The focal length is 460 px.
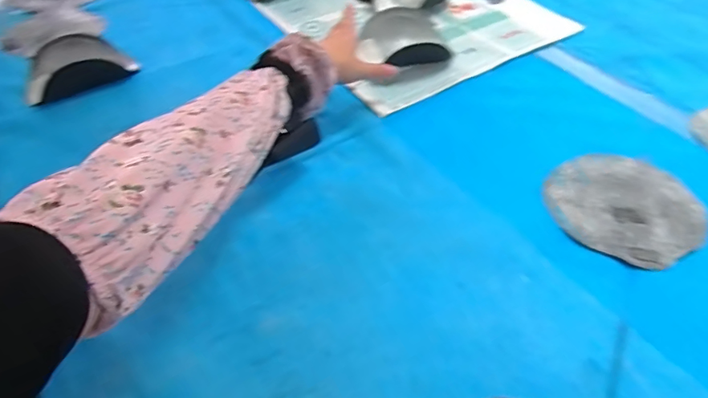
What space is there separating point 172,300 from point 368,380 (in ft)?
0.612

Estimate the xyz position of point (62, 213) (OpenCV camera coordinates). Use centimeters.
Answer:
(-16.0, 0.8, 25.5)

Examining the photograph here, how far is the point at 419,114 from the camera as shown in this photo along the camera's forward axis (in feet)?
1.910

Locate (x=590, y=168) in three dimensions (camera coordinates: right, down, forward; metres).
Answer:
(0.259, -0.033, 0.508)

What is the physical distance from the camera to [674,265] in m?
0.424

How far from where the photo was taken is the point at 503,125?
1.826 feet

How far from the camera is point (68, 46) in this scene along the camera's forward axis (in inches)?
26.33

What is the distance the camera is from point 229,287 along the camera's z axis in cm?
42.1

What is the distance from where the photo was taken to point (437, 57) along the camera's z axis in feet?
2.117

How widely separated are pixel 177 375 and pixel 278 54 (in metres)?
0.303

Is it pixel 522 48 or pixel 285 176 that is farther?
pixel 522 48

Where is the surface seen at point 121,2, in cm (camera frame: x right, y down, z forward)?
(-43.3, -36.7, 86.4)

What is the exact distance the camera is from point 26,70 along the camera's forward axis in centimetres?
68.7

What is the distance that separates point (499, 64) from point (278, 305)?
45.7 cm

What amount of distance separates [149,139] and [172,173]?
34mm

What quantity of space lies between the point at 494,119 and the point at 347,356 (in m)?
0.342

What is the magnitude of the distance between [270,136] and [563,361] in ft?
1.002

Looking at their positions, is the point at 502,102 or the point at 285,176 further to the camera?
the point at 502,102

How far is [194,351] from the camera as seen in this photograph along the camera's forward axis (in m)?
0.378

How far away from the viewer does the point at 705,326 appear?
1.251ft

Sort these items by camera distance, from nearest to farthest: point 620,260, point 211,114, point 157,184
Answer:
point 157,184 → point 211,114 → point 620,260

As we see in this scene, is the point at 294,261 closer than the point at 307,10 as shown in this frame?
Yes

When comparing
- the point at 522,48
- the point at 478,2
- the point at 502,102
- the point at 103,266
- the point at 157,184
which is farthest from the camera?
the point at 478,2
